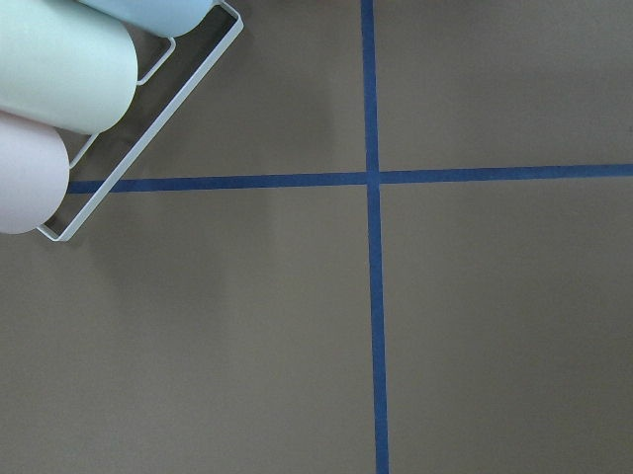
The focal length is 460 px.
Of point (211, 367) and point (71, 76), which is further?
point (211, 367)

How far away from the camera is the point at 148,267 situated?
1.187ft

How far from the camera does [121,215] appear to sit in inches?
14.28

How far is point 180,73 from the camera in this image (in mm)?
361

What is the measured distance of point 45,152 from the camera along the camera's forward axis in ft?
0.850

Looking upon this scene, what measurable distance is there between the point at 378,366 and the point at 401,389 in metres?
0.025

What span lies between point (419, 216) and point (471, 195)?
4.4 cm

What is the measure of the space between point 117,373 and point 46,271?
0.098 metres

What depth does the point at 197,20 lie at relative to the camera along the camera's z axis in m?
0.279

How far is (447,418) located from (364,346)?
0.085 m

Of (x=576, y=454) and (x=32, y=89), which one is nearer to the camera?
(x=32, y=89)

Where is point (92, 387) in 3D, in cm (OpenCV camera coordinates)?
(-17.6, 11.6, 36.1)

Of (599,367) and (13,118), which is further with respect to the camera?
(599,367)

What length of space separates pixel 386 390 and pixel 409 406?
2.2 centimetres

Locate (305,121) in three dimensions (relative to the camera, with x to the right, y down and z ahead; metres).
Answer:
(-0.009, -0.093, 0.363)

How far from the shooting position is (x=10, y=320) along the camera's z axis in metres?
0.362

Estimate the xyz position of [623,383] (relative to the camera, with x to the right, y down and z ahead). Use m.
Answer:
(0.239, 0.113, 0.357)

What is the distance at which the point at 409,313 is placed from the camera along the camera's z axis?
14.16 inches

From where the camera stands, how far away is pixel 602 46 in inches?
14.26

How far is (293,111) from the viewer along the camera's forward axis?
1.191 ft

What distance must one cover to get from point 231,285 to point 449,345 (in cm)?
17.6
